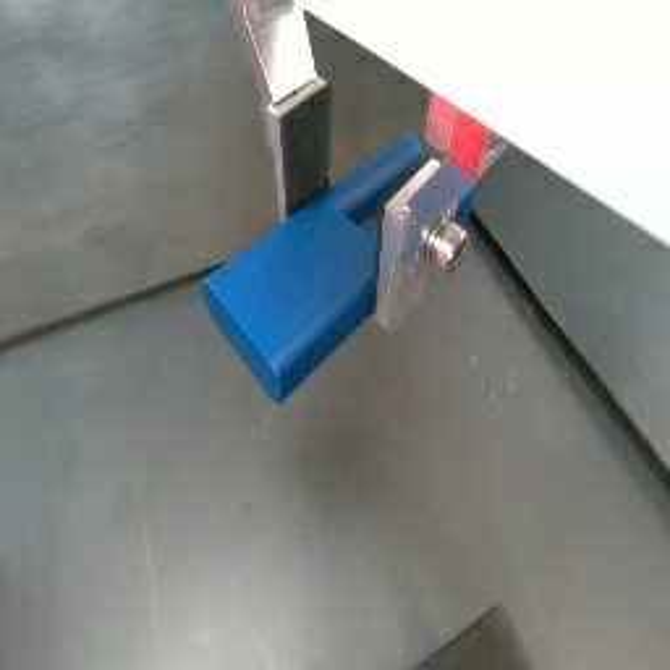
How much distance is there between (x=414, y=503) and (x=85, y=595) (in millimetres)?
159

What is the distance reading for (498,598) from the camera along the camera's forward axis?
0.185 m

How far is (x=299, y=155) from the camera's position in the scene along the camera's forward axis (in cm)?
13.5

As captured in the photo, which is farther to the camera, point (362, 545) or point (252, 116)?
point (252, 116)

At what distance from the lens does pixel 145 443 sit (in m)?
0.222

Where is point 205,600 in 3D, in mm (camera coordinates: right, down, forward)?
(-56, 91, 185)

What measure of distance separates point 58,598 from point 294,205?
172mm

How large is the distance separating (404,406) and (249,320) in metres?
0.136

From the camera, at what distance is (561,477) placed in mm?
213

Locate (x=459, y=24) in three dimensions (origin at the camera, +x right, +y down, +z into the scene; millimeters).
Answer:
(22, -38, 67)

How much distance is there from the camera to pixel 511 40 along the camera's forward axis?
0.202ft

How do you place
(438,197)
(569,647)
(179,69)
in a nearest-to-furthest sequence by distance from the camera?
(438,197) < (569,647) < (179,69)

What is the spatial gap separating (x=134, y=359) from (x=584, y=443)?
26.2 centimetres

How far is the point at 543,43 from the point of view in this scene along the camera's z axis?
5.8cm

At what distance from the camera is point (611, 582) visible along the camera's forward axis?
0.618 ft

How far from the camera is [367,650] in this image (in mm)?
176

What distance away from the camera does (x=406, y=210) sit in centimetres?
10.4

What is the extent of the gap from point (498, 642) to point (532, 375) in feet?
0.430

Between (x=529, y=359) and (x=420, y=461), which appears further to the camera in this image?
(x=529, y=359)

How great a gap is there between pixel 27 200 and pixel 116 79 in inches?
2.98

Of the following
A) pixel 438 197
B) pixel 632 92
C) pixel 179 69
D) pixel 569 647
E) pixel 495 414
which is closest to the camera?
pixel 632 92

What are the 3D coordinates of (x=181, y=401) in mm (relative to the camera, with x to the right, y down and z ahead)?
(-84, 29, 235)
